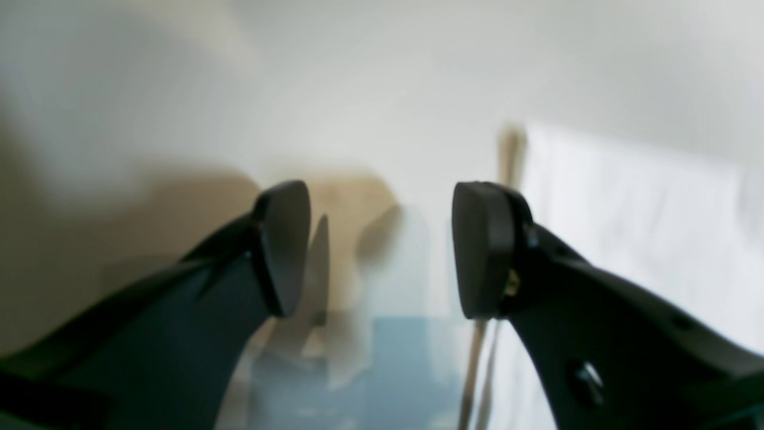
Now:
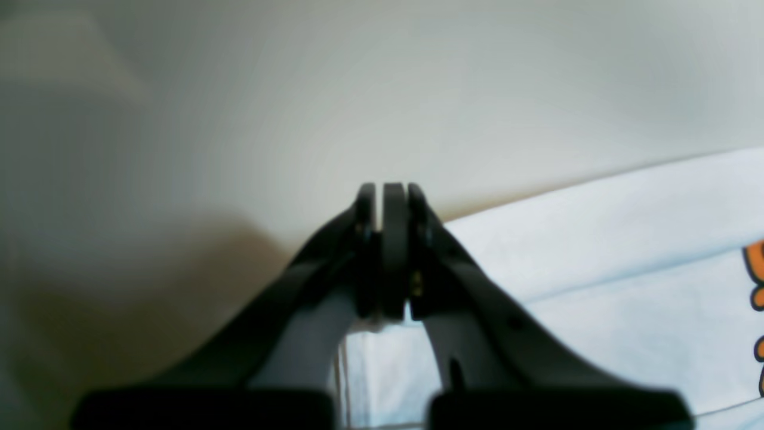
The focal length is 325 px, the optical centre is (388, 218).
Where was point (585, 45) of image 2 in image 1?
out of view
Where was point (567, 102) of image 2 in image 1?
out of view
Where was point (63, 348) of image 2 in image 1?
out of view
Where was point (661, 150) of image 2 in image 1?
out of view
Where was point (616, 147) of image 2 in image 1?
out of view
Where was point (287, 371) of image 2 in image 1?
on the gripper
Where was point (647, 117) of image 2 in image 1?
out of view
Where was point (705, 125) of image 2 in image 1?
out of view
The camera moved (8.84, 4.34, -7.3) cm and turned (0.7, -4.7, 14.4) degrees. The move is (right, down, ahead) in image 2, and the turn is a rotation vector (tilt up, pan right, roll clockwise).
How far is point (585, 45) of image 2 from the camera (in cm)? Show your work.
In image 1: out of view, so can't triangulate
Estimated depth ≈ 21.2 cm
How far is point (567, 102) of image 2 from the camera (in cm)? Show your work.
In image 1: out of view, so can't triangulate
Estimated depth ≈ 20.7 cm
